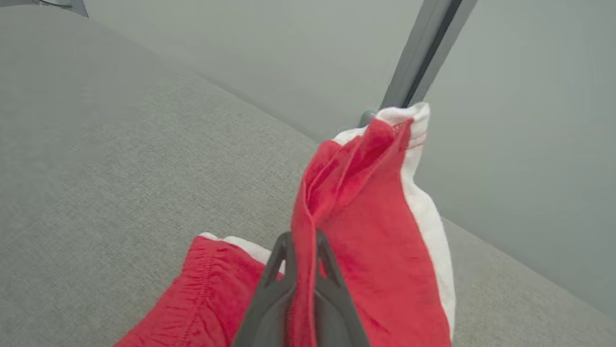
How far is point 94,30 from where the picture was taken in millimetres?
415

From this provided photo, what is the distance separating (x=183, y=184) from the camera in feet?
0.801

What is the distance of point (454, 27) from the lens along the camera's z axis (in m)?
0.467

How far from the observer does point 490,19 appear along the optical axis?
0.438m

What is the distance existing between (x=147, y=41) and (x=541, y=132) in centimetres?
94.1

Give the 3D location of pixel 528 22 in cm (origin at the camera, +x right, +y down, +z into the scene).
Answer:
(28.4, -19.4, 41.5)

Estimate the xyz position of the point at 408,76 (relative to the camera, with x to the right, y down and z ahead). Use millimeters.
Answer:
(170, -164, 544)

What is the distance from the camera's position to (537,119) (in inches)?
18.24

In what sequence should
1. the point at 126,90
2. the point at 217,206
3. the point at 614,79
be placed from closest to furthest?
the point at 217,206 < the point at 126,90 < the point at 614,79

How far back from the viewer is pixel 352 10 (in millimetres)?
530

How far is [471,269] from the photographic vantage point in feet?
0.815

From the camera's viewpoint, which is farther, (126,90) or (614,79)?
(614,79)

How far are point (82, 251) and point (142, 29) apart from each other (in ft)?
2.792

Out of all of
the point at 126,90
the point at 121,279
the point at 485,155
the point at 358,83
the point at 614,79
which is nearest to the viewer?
the point at 121,279

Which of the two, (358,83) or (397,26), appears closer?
(397,26)

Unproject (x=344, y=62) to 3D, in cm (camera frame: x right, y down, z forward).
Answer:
(6.7, -20.2, 58.8)

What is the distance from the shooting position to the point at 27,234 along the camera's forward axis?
0.622 ft

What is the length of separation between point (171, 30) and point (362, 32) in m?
0.520

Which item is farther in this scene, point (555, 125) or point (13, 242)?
point (555, 125)

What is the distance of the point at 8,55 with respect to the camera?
33.9cm

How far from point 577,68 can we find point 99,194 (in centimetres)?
56.0

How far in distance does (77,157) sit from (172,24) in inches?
25.72

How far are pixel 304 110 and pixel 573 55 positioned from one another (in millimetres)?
459
